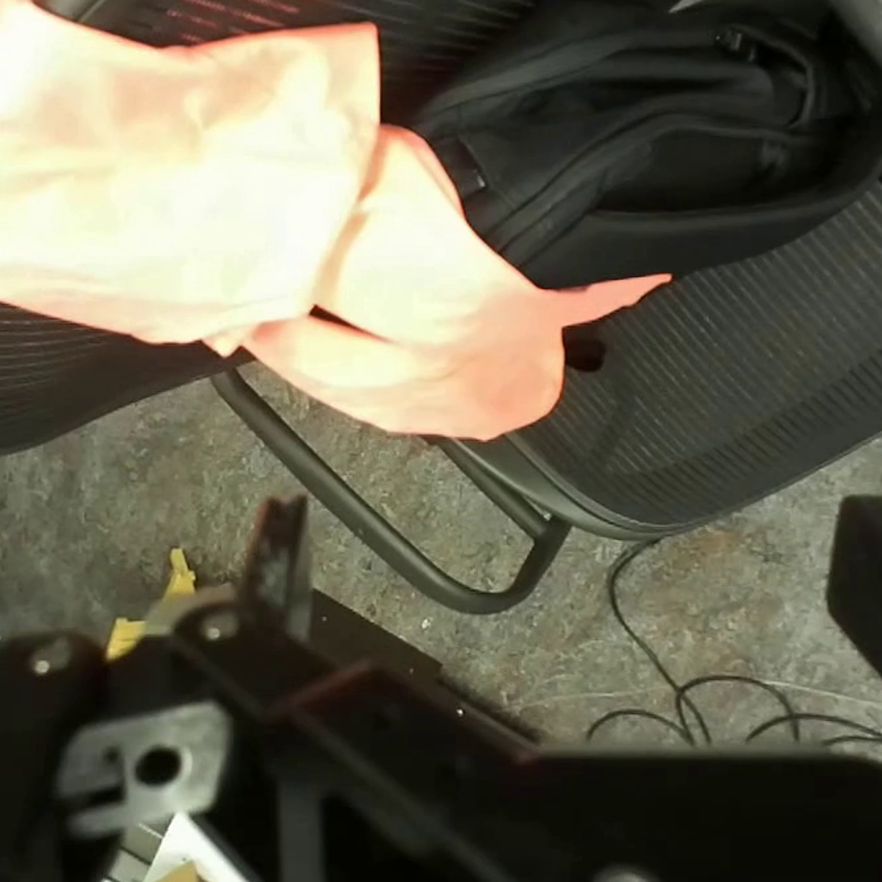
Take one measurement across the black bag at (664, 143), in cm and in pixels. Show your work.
Physical size ≈ 14.8 cm
Edge pixels: (649, 7), (680, 273)
Apparent size = √((680 − 649)² + (273 − 7)²) = 268 px
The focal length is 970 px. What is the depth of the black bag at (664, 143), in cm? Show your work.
Depth = focal length × physical size ÷ apparent size = 970 × 14.8 ÷ 268 = 53.6 cm
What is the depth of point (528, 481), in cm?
103.1
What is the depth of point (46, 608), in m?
2.442
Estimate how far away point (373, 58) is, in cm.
44.8
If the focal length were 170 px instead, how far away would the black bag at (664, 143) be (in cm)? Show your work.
Depth = focal length × physical size ÷ apparent size = 170 × 14.8 ÷ 268 = 9.4 cm
